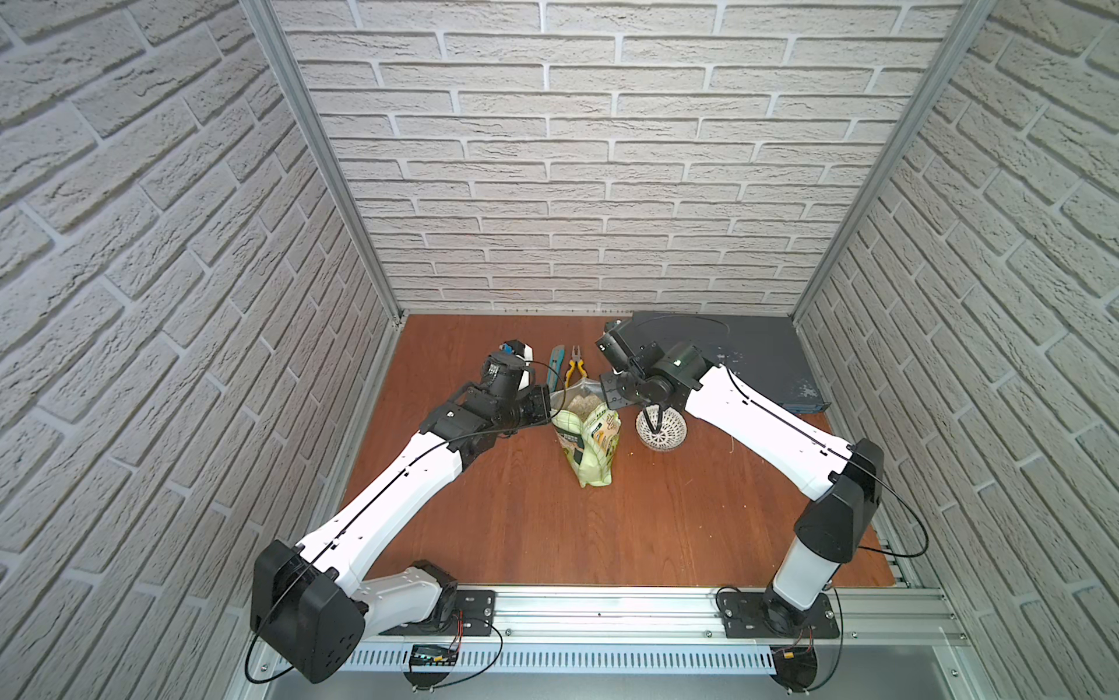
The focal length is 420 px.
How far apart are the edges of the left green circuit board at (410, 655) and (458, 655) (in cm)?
8.8
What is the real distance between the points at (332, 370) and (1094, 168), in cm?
131.7
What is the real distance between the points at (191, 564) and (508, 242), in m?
0.852
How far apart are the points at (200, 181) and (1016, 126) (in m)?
1.216
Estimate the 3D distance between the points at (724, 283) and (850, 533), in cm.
85.5
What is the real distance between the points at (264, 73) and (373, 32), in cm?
20.5
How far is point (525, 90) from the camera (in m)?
0.817
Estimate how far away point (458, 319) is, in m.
1.235
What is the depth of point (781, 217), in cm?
103.0
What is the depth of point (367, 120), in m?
0.859
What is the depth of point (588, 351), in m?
1.146
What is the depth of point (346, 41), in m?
0.758
